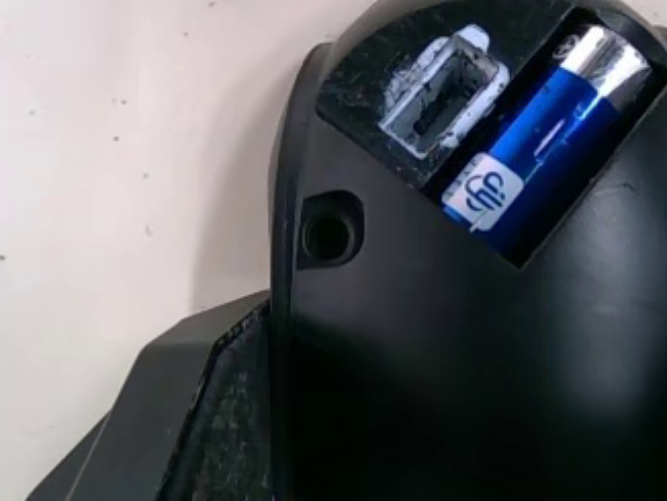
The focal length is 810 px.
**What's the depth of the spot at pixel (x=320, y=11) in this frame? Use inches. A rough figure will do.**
5 inches

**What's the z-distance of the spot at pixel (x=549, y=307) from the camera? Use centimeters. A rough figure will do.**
8 centimeters

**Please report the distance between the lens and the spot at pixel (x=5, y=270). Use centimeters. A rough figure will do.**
12 centimeters

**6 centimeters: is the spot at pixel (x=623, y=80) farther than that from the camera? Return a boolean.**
true

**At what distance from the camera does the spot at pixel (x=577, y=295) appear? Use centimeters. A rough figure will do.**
8 centimeters

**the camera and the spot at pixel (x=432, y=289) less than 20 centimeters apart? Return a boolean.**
true

